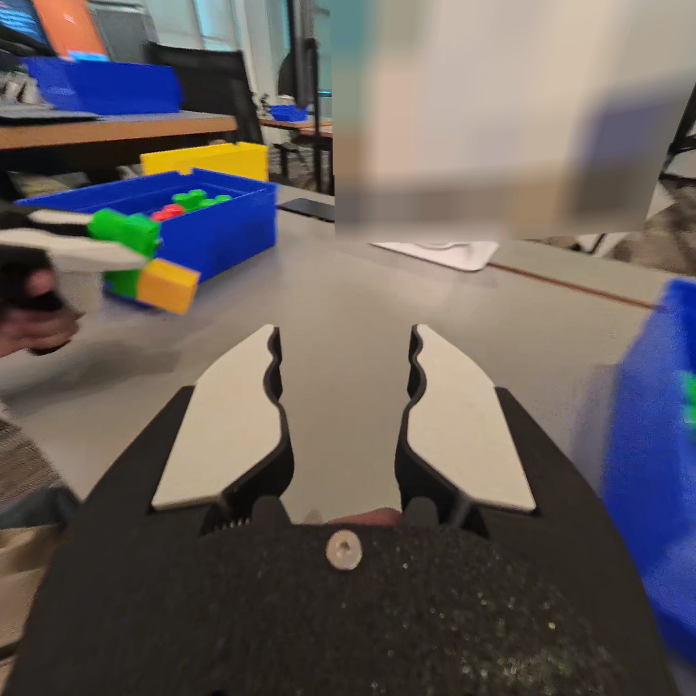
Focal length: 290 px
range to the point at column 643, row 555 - 0.140 meters.
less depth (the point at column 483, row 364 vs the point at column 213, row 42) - The point at column 483, row 364.
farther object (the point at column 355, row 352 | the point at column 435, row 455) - The point at column 355, row 352.
